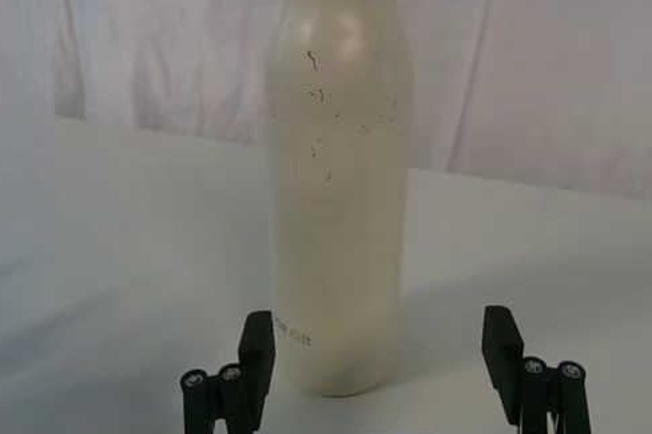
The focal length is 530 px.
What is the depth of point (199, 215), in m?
0.443
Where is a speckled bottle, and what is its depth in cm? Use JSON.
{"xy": [337, 90], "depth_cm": 20.3}
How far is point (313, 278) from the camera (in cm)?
23.2
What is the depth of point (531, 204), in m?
0.475
